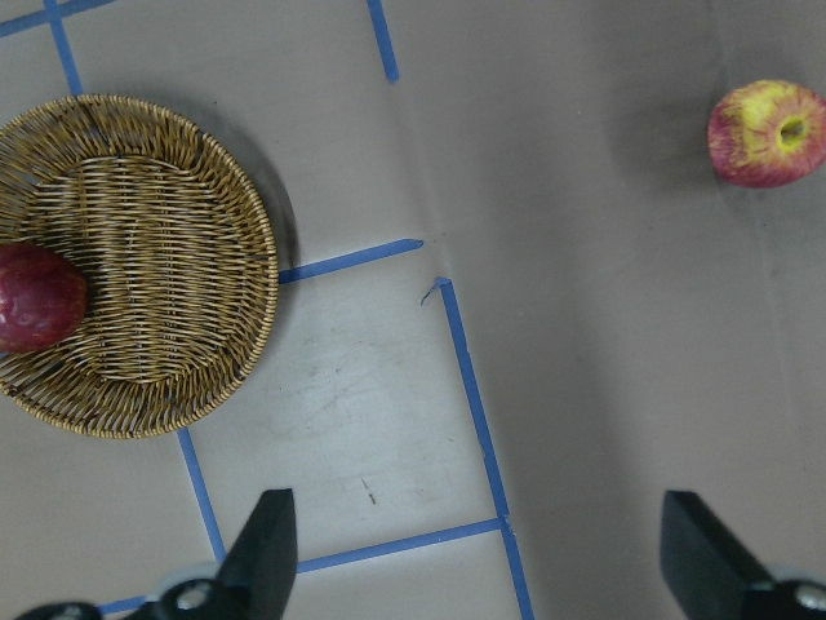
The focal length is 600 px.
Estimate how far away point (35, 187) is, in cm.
46.0
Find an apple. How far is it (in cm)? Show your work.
Location: (767, 125)
Edges: (766, 80), (766, 186)
Span in the image = 186 - 80 = 106 px
Real span ≈ 6.8 cm
Distance = focal length · real span / span in the image = 600 · 6.8 / 106 = 38.5 cm
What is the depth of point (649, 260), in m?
0.46
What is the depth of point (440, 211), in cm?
45.9
